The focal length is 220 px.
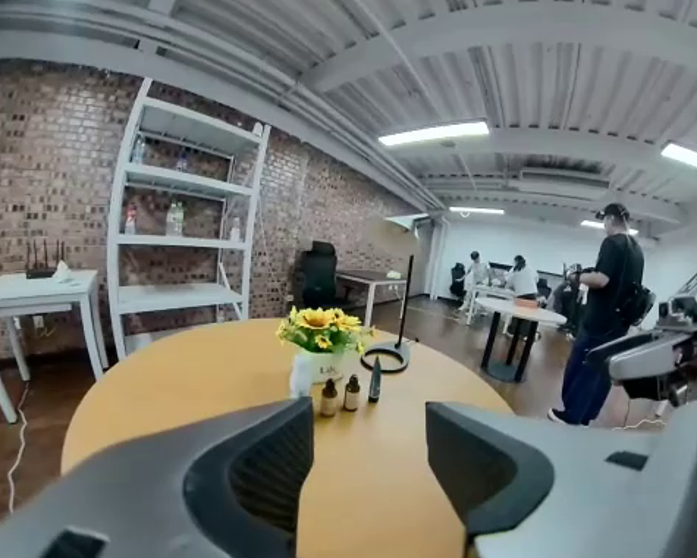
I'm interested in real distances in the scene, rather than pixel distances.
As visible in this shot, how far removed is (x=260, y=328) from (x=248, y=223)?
116.7cm

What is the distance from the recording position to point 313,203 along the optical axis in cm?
289.0

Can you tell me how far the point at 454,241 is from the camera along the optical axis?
5502 mm

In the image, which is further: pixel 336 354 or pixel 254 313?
pixel 254 313

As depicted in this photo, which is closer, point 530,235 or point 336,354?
point 336,354

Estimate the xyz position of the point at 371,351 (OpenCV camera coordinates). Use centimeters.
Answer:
(7.5, 23.8, 69.7)

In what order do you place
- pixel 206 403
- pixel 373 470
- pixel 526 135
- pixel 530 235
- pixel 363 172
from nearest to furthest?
1. pixel 373 470
2. pixel 206 403
3. pixel 526 135
4. pixel 363 172
5. pixel 530 235

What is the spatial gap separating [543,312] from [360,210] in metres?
3.014

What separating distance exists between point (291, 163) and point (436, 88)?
1.883 meters

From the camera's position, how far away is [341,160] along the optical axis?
3.065 meters

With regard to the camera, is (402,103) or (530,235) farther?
(530,235)

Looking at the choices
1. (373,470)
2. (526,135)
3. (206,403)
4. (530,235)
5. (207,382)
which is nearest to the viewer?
(373,470)

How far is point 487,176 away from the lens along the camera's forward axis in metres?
3.519

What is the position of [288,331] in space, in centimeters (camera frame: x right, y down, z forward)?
(-14.5, 12.3, 51.6)

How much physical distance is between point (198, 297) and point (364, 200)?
2935mm

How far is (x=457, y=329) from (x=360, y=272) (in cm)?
195.2

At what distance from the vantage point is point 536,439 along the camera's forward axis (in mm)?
41

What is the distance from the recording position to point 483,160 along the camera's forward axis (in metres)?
3.131

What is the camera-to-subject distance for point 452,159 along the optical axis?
343.5 centimetres

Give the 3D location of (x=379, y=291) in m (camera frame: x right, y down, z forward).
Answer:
(0.620, 0.250, 4.428)

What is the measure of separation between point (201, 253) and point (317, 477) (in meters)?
2.251

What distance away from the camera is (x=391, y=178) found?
401.8 cm

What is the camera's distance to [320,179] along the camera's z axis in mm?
2905
